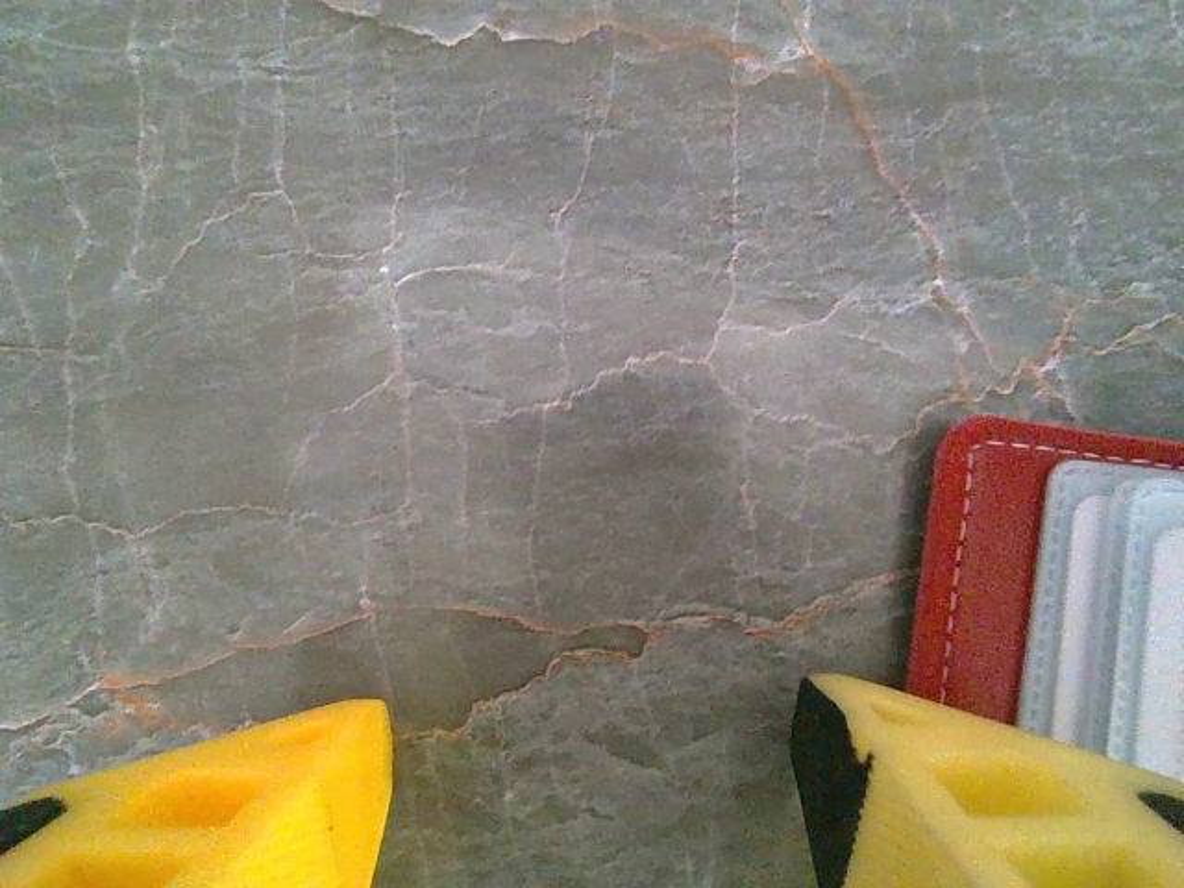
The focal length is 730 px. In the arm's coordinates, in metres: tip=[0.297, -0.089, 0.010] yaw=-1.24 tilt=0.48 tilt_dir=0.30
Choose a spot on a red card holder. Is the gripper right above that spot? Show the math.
Red card holder: at (992, 467)
Spot straight below the gripper: (592, 710)
Error right in the picture: about 0.050 m
Error up in the picture: about 0.031 m
Picture right, in the arm's axes = (cos(yaw), sin(yaw)) = (cos(-1.24), sin(-1.24)) = (0.325, -0.946)
Picture up, in the arm's axes = (-sin(yaw), cos(yaw)) = (0.946, 0.325)
Move = error right * picture right + error up * picture up = 0.050 * (0.325, -0.946) + 0.031 * (0.946, 0.325) = (0.046, -0.037) m
Target = tip + move = (0.297, -0.089) + (0.046, -0.037) = (0.343, -0.126) m
Distance to move = sqrt(0.046^2 + (-0.037)^2) = 0.059 m
Lined up (within 0.02 m)? 0.059 >= 0.02, so no
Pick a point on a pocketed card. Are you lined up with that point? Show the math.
Pocketed card: at (1149, 665)
Spot straight below the gripper: (592, 710)
Error right in the picture: about 0.063 m
Error up in the picture: about 0.009 m
Picture right, in the arm's axes = (cos(yaw), sin(yaw)) = (cos(-1.24), sin(-1.24)) = (0.325, -0.946)
Picture up, in the arm's axes = (-sin(yaw), cos(yaw)) = (0.946, 0.325)
Move = error right * picture right + error up * picture up = 0.063 * (0.325, -0.946) + 0.009 * (0.946, 0.325) = (0.029, -0.057) m
Target = tip + move = (0.297, -0.089) + (0.029, -0.057) = (0.326, -0.146) m
Distance to move = sqrt(0.029^2 + (-0.057)^2) = 0.064 m
Lined up (within 0.02 m)? 0.064 >= 0.02, so no
